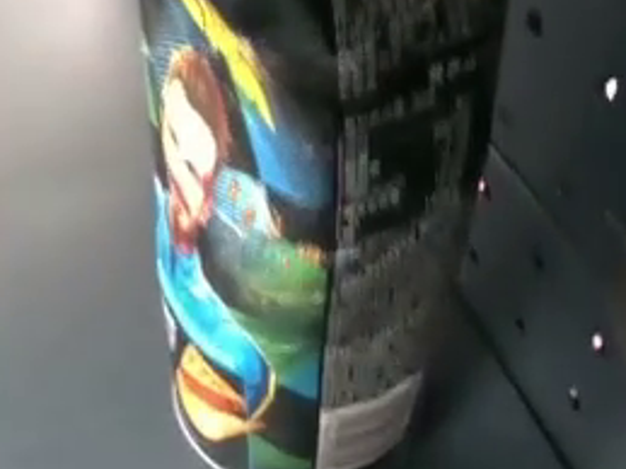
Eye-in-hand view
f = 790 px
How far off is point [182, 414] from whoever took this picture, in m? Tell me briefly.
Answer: Somewhere near 0.203 m.
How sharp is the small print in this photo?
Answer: Blurry and unreadable
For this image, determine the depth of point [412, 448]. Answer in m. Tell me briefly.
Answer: Point [412, 448] sits about 0.213 m away.
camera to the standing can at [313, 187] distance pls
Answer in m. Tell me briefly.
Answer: Somewhere near 0.119 m.
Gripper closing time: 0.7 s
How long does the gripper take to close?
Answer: The gripper takes 0.7 s to close.
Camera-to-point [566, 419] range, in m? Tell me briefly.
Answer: 0.203 m.
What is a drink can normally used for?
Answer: It is used to hold a beverage and keep it sealed until someone drinks it.
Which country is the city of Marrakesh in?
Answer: Marrakesh is in Morocco.
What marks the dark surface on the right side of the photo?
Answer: Small scattered holes, some with light showing
